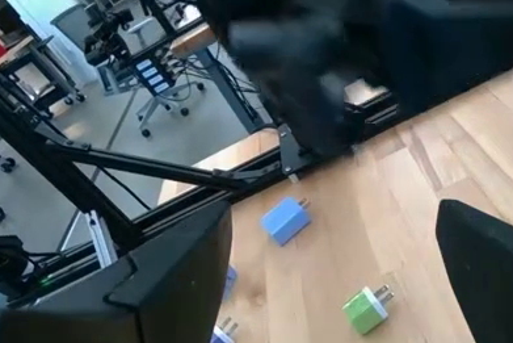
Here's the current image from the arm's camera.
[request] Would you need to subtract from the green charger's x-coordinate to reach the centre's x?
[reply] yes
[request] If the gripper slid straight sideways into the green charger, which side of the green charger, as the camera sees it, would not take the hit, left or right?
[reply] right
